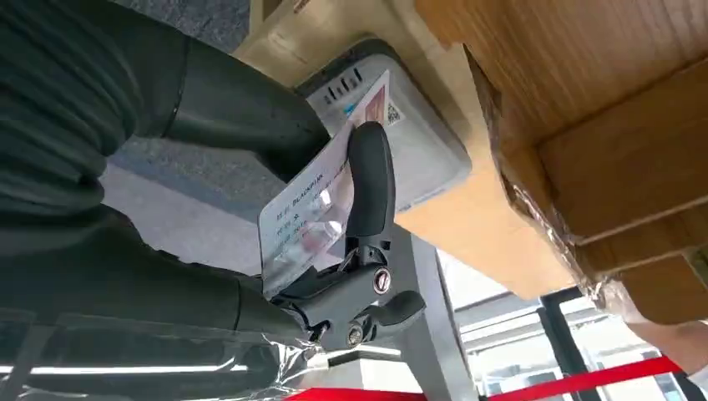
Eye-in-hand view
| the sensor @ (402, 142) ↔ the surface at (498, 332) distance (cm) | 398.5 |
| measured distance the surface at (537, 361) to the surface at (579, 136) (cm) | 387.6 |
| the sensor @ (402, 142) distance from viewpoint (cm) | 20.1 |
